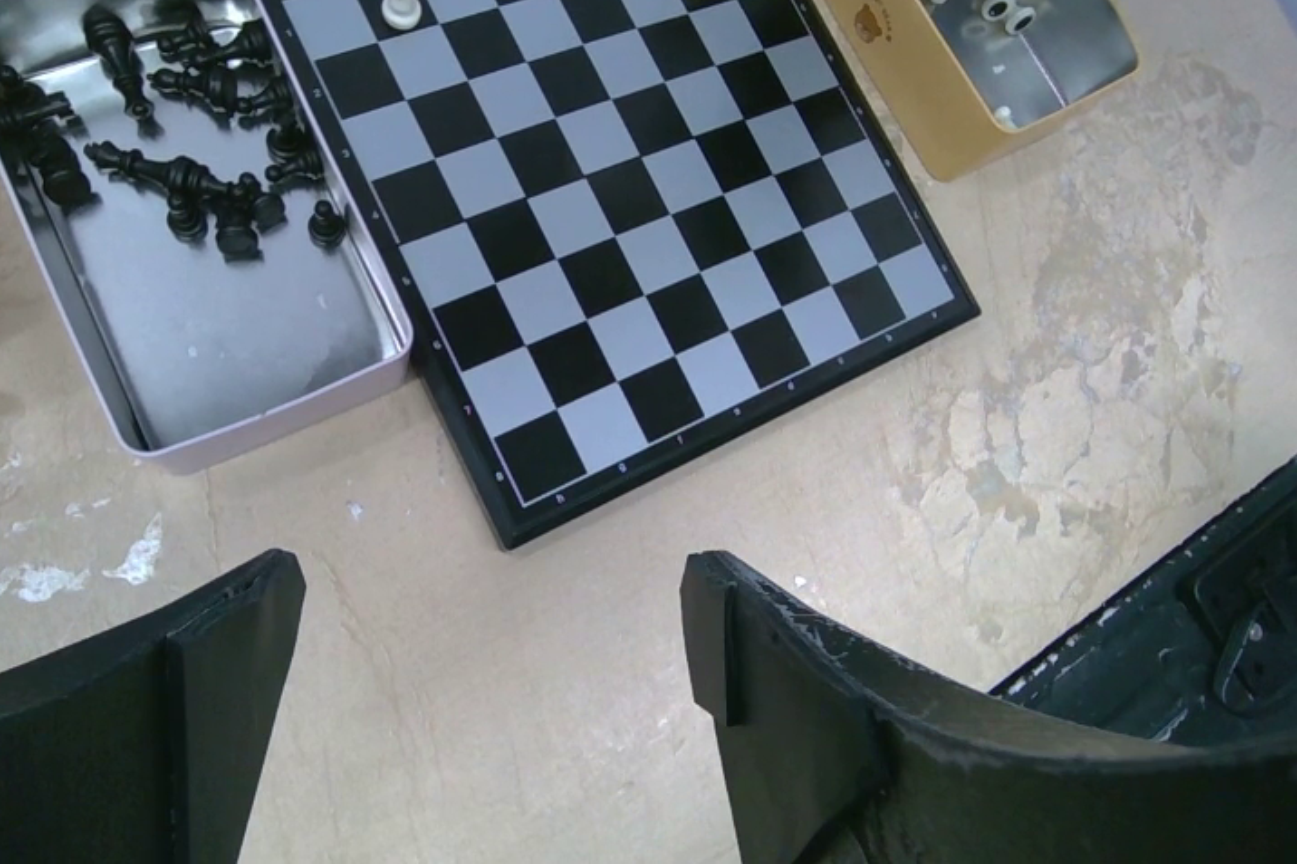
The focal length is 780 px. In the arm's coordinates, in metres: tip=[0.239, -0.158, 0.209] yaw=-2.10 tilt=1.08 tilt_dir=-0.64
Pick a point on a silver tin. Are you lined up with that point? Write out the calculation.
Silver tin: at (234, 357)
Where the gripper would land if lowered vertically: (430, 598)
Offset right in the picture ~ -0.088 m
Offset up in the picture ~ 0.100 m
Picture right, in the arm's axes = (cos(yaw), sin(yaw)) = (cos(-2.10), sin(-2.10)) = (-0.505, -0.863)
Picture up, in the arm's axes = (-sin(yaw), cos(yaw)) = (0.863, -0.505)
Move = offset right * picture right + offset up * picture up = -0.088 * (-0.505, -0.863) + 0.100 * (0.863, -0.505) = (0.131, 0.025) m
Goal = tip + move = (0.239, -0.158) + (0.131, 0.025) = (0.370, -0.133) m
Length of the move = sqrt(0.131**2 + 0.025**2) = 0.133 m
Lined up (within 0.02 m)? 0.133 >= 0.02, so no
